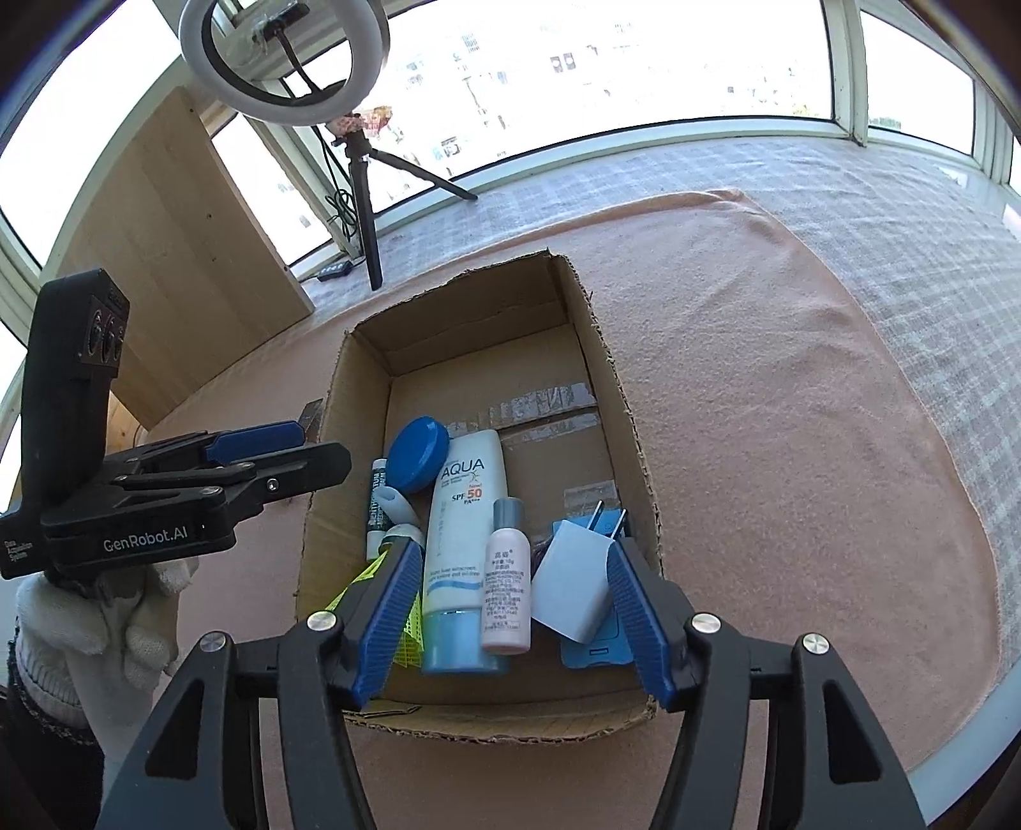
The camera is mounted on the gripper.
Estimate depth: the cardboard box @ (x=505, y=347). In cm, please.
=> 28.8 cm
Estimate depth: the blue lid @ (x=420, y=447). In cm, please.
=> 23.4 cm
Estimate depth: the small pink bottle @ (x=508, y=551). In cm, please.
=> 17.8 cm
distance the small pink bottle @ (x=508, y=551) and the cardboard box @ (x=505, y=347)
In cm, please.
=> 16.4 cm
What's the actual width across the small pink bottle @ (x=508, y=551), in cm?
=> 2.1 cm
